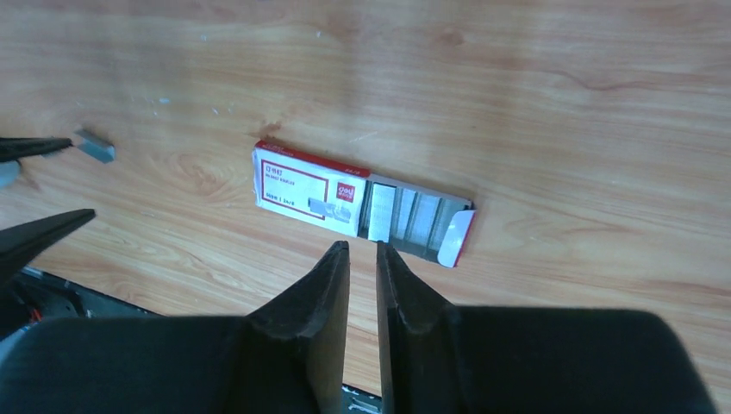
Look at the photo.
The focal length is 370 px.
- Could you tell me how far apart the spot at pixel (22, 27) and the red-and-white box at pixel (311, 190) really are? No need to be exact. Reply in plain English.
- The distance from the spot at pixel (22, 27) to the red-and-white box at pixel (311, 190) is 0.23 m.
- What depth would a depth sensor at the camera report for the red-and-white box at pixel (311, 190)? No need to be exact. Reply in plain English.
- The photo places the red-and-white box at pixel (311, 190) at a depth of 0.21 m.
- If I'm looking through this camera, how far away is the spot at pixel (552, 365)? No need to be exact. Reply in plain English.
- The distance from the camera to the spot at pixel (552, 365) is 0.03 m.
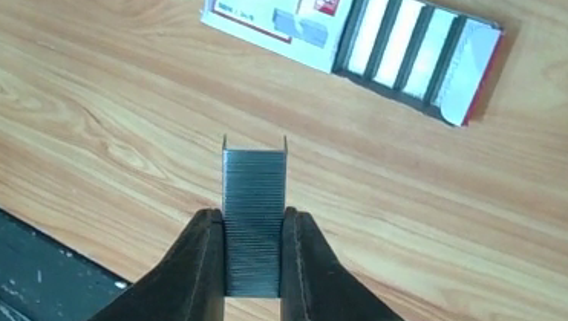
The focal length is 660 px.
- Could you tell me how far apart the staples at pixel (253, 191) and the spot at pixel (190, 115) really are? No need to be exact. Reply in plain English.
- The distance from the staples at pixel (253, 191) to the spot at pixel (190, 115) is 0.20 m.
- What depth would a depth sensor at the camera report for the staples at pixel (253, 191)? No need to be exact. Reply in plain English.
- The photo places the staples at pixel (253, 191) at a depth of 0.13 m.
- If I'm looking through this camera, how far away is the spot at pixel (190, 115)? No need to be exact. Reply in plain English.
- The distance from the camera to the spot at pixel (190, 115) is 0.32 m.
